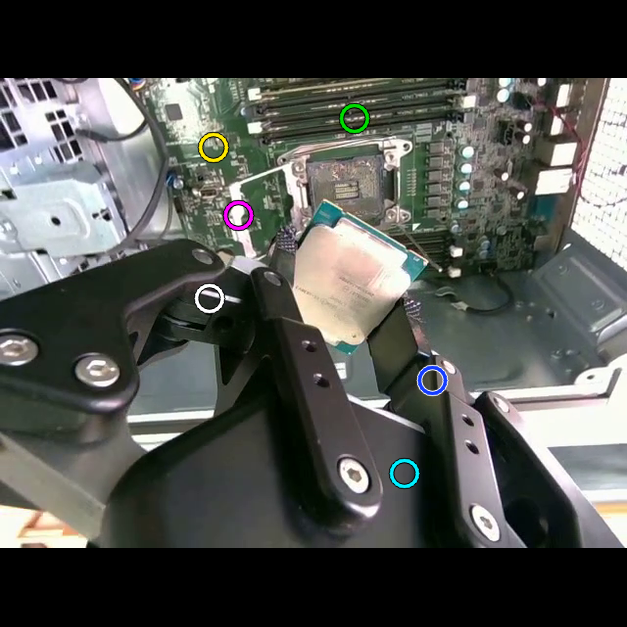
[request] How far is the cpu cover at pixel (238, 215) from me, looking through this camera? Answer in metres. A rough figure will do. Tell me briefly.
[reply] The cpu cover at pixel (238, 215) has a depth from the camera of 0.27 metres.
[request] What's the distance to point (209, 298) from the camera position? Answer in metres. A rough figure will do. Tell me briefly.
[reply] Along the camera's viewing axis, point (209, 298) is 0.10 metres out.
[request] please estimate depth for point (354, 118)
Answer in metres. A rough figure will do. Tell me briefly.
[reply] Point (354, 118) lies at roughly 0.28 metres from the camera.
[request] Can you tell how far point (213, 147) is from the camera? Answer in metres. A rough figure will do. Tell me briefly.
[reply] The z-distance from the camera to point (213, 147) is 0.30 metres.
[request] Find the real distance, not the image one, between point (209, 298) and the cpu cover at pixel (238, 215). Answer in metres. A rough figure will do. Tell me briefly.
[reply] The distance separating point (209, 298) and the cpu cover at pixel (238, 215) is roughly 0.19 metres.
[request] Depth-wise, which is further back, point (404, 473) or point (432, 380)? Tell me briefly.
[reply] Looking at point (404, 473) and point (432, 380), the one further back is point (432, 380).
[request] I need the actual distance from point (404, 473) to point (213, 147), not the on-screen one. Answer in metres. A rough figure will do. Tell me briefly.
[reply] As the crow flies, point (404, 473) to point (213, 147) is 0.29 metres.
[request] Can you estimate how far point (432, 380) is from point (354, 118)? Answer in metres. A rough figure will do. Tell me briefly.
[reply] Point (354, 118) and point (432, 380) sit about 0.23 metres from each other.
